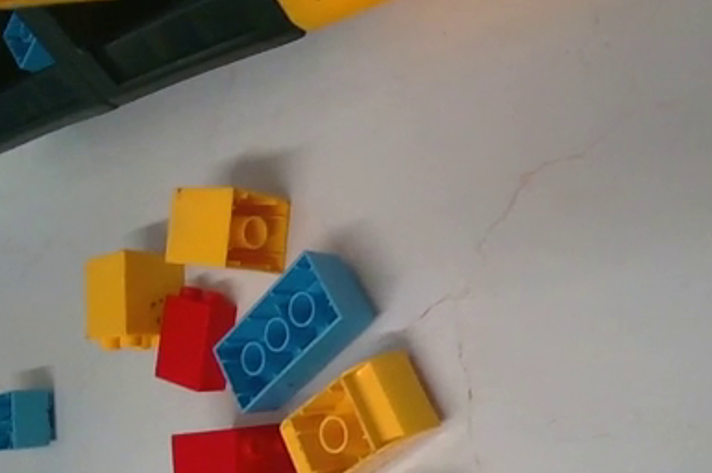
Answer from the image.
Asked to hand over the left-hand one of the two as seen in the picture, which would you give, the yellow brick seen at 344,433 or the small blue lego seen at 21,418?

the small blue lego

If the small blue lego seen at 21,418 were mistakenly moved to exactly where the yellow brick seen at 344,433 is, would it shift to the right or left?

right

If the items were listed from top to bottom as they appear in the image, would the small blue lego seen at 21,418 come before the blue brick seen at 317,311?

no

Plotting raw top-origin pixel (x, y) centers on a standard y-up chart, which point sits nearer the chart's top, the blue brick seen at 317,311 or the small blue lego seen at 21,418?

the small blue lego

